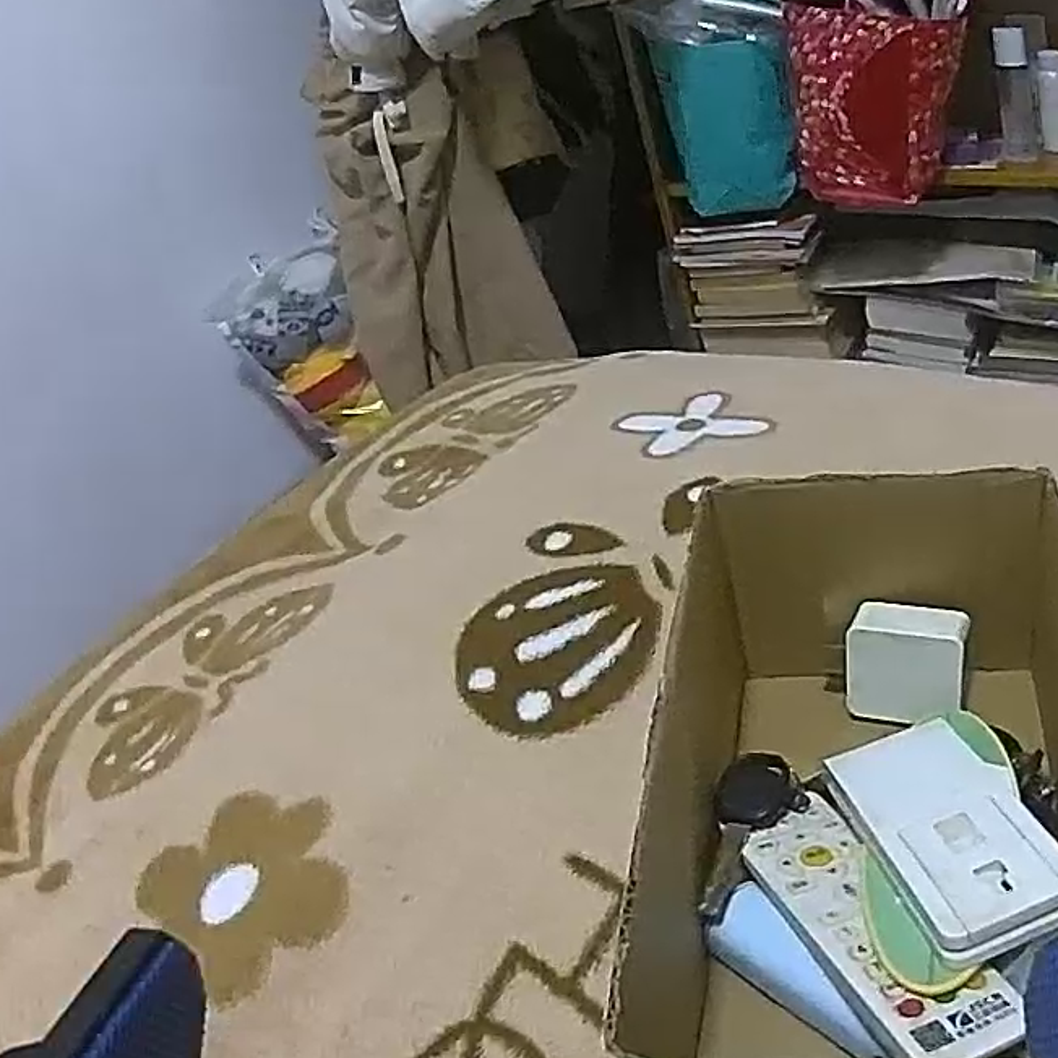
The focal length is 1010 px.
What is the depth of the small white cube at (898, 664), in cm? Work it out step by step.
Physical size ≈ 5.1 cm
Edges: (844, 659), (965, 671)
Size in pixels = √((965 − 844)² + (671 − 659)²) = 122 px
Depth = focal length × physical size ÷ size in pixels = 1010 × 5.1 ÷ 122 = 42.2 cm
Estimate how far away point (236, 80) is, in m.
1.28
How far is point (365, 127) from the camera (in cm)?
118.4
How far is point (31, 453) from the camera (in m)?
1.18
